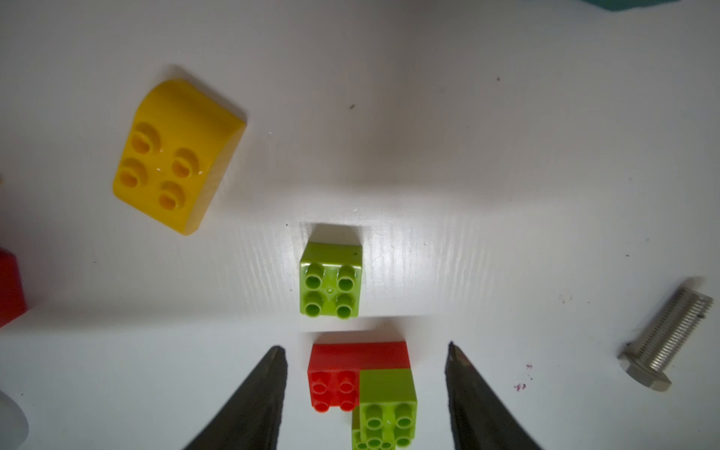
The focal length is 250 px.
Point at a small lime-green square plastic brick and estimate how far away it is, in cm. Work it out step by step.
Location: (331, 263)
Endpoints: (300, 278), (360, 283)
Span in the image = √((360 − 300)² + (283 − 278)²) = 60 px
Physical span ≈ 3.1 cm
Distance from the camera = focal length × physical span / span in the image = 250 × 3.1 / 60 = 12.9 cm
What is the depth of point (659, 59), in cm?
12.1
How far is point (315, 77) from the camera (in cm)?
11.6
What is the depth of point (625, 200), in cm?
14.4
